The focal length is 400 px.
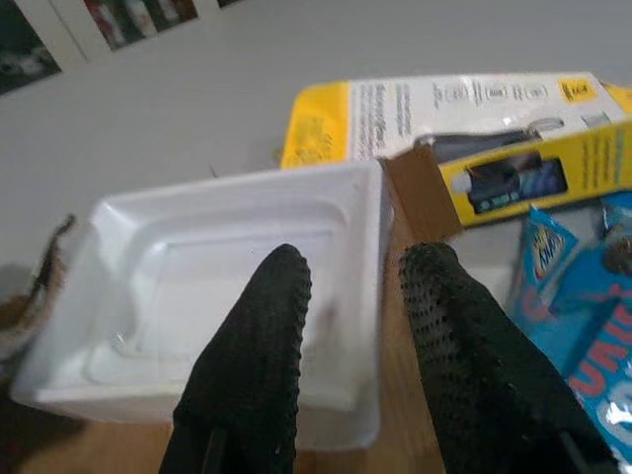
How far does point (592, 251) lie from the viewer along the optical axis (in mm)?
144

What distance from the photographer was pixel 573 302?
5.22 inches

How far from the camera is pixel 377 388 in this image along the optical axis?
4.15 inches

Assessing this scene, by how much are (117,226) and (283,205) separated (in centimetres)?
7.4

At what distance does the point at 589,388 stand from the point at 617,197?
9.4cm

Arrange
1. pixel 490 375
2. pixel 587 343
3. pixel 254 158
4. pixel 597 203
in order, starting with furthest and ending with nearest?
pixel 254 158
pixel 597 203
pixel 587 343
pixel 490 375

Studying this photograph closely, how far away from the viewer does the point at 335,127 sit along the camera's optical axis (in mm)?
216

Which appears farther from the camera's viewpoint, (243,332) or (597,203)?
(597,203)

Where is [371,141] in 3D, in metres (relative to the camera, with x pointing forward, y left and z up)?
(0.204, -0.027, 0.048)

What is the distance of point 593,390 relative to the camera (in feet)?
0.379

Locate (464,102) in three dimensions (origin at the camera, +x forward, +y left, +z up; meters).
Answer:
(0.210, -0.077, 0.071)

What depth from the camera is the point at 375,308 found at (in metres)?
0.118

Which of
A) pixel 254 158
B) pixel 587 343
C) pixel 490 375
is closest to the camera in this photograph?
pixel 490 375

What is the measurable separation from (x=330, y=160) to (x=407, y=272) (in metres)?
0.113

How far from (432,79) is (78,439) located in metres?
0.235

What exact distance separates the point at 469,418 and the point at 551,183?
0.141 metres

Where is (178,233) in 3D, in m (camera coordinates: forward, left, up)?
(0.175, 0.062, 0.001)

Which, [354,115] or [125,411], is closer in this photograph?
[125,411]

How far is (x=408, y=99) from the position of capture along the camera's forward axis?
0.721 feet

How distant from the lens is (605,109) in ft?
0.600

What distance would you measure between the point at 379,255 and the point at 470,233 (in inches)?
2.70

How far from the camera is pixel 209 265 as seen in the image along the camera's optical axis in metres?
0.168

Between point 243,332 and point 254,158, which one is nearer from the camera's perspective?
point 243,332
